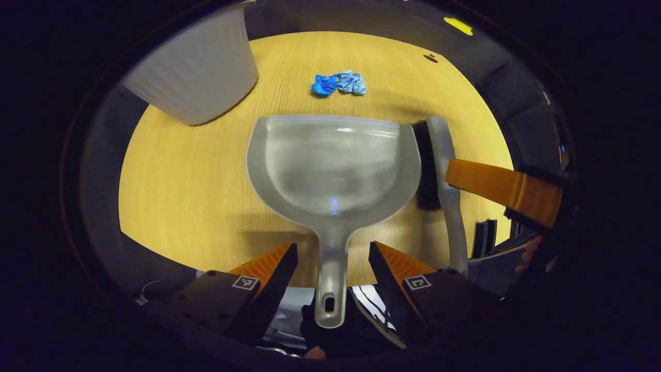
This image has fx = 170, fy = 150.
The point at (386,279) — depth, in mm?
92 millimetres
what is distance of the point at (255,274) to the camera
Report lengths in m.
0.083 metres
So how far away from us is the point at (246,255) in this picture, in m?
0.178 metres
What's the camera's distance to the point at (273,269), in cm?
9.1 centimetres
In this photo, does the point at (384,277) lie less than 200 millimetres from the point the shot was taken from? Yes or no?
yes
